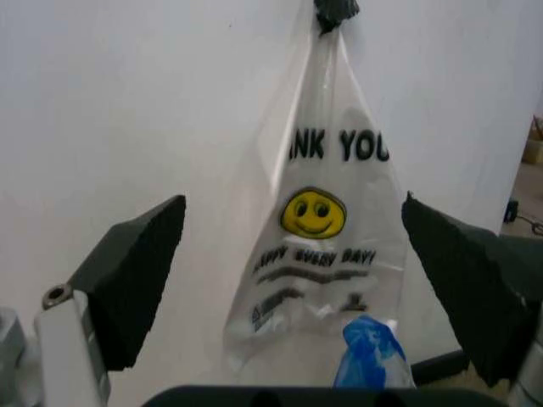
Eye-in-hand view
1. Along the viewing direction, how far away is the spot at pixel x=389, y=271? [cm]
46.3 centimetres
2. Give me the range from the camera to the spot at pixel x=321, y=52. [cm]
38.2 centimetres
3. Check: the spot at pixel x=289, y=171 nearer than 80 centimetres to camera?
yes
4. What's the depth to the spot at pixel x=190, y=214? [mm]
397 millimetres
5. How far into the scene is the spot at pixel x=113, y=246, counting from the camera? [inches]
3.5 inches
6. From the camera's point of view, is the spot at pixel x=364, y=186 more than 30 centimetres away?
yes
